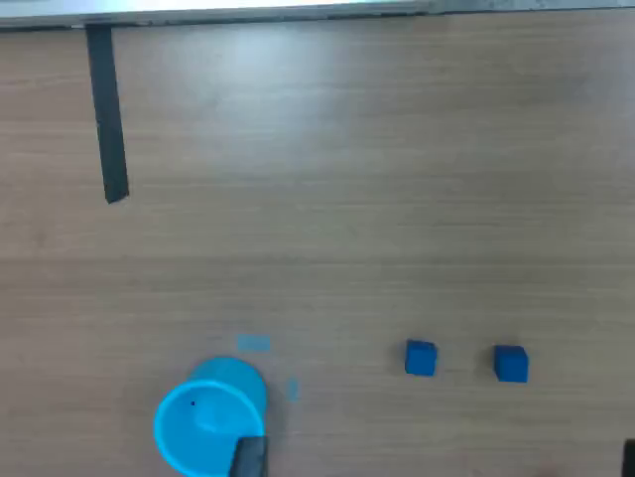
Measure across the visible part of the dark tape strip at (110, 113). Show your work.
Real span ≈ 2.2 cm
Edges: (96, 115), (119, 112)
Apparent span = √((119 − 96)² + (115 − 112)²) = 23 px
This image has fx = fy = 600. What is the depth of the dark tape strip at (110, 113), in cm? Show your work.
Depth = focal length × real span / apparent span = 600 × 2.2 / 23 = 57.4 cm
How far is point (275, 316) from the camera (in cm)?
59.3
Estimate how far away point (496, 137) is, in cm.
54.1
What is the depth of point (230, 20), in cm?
52.6
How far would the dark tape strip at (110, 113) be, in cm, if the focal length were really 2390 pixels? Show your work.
Depth = focal length × real span / apparent span = 2390 × 2.2 / 23 = 228.6 cm
